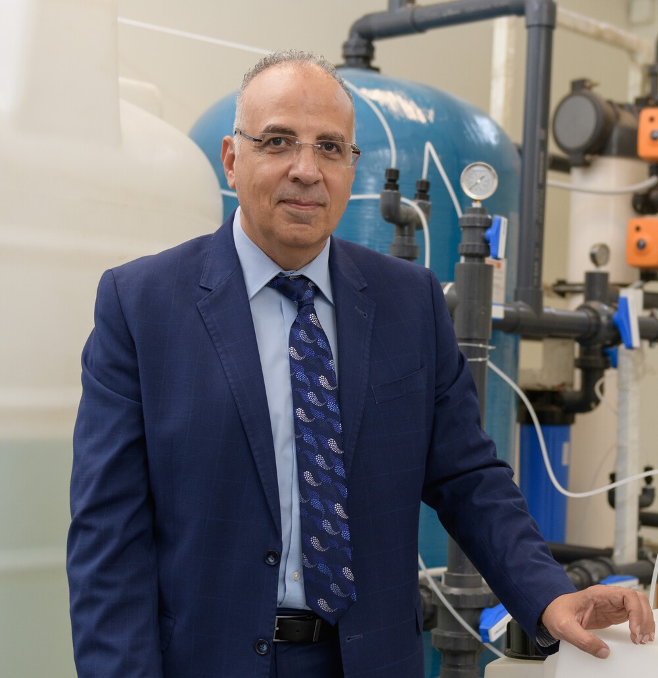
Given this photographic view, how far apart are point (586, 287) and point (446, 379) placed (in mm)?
1993

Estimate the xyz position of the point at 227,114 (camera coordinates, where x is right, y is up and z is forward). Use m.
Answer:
(-0.29, 0.64, 2.68)

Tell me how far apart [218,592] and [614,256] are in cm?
279

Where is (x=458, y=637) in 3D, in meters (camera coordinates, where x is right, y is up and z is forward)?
(0.26, -0.61, 1.92)

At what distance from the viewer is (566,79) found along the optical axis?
514cm

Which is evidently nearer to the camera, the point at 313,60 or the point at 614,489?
the point at 313,60

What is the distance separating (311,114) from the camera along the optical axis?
46.3 inches

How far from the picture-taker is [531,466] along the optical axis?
3.28 m

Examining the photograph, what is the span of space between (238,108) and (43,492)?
85cm

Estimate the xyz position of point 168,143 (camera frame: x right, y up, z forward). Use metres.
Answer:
(-0.33, 0.40, 1.94)

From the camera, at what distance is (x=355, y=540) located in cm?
120

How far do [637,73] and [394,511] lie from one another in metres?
3.34

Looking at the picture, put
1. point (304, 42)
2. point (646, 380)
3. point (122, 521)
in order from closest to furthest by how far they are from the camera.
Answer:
point (122, 521) < point (304, 42) < point (646, 380)

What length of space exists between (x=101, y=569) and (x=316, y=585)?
257 millimetres

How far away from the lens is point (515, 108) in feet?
15.9

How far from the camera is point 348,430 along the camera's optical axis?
119cm

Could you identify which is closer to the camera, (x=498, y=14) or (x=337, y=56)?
(x=498, y=14)

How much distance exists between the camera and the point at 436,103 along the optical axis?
8.96ft

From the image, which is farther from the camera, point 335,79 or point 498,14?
point 498,14

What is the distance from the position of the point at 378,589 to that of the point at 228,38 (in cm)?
276

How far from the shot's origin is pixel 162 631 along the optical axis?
116 centimetres

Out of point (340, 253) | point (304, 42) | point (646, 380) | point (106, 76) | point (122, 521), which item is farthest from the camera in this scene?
point (646, 380)

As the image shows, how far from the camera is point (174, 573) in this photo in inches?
45.1
